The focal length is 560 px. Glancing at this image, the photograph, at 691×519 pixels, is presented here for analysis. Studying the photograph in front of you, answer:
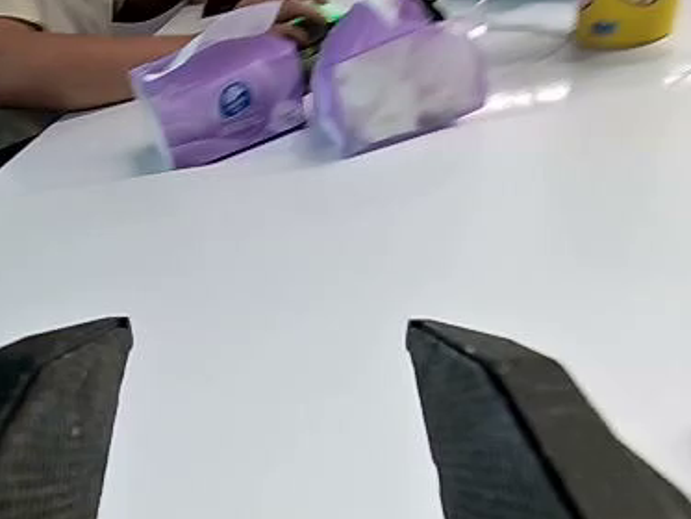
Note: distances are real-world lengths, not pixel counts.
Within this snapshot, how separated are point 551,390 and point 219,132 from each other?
0.397 meters

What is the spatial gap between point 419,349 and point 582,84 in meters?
0.401

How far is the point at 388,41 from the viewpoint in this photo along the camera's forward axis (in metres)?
0.374

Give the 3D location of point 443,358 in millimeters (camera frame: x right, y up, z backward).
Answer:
(14, -15, -86)

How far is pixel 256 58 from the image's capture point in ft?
1.436

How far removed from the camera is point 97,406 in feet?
0.257

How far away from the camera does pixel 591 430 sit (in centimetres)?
6.4

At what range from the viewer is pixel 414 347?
0.325 feet

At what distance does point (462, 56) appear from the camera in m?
0.386

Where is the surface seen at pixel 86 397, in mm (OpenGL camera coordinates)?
(-37, -20, -74)

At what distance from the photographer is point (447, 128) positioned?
1.357ft

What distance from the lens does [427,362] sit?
0.094 meters

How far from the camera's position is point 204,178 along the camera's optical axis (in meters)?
0.407

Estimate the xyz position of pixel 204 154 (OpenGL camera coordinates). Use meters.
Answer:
(-0.110, 0.082, -0.431)

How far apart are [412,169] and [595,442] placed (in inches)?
12.44
